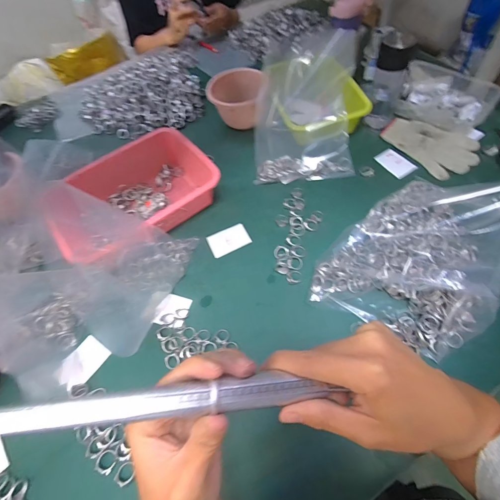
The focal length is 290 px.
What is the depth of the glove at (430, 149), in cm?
64.1
